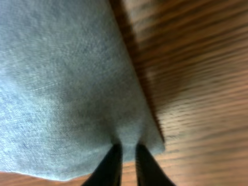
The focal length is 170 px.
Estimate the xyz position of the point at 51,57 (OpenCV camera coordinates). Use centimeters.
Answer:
(-3.4, -1.7, 7.9)

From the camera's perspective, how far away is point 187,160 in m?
0.116

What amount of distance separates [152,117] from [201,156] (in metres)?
0.048

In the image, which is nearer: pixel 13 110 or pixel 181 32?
pixel 181 32

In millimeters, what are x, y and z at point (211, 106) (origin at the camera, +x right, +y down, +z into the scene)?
(47, 7, 88)

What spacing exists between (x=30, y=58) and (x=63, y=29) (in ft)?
0.075

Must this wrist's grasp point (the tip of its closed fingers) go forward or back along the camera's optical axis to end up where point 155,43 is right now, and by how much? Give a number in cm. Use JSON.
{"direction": "back", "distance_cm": 2.1}

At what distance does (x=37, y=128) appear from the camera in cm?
10.1

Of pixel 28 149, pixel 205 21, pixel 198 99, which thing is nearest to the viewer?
pixel 205 21

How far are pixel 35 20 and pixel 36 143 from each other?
0.242 feet

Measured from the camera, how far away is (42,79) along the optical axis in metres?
0.085

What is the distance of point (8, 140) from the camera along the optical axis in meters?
0.109

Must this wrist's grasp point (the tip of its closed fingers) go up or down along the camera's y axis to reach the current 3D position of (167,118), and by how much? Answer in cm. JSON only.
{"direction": "up", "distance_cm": 2.0}

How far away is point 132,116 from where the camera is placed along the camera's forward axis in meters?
0.095

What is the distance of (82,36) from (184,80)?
0.171 ft

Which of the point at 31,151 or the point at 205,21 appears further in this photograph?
the point at 31,151

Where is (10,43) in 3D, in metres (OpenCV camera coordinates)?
(-0.051, -0.022, 0.077)

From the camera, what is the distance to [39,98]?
0.299ft

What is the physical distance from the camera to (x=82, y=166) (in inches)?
4.57

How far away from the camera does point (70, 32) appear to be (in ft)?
0.236

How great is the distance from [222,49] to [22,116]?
0.111m

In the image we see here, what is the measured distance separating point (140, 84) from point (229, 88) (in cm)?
4.4

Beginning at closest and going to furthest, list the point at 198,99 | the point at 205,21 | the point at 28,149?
the point at 205,21
the point at 198,99
the point at 28,149

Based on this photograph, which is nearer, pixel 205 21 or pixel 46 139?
pixel 205 21

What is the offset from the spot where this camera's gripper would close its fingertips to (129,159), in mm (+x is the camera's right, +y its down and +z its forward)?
(1, 10, 16)

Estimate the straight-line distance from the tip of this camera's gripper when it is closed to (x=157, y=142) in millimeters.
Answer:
22

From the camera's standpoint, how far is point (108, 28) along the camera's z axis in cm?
7.1
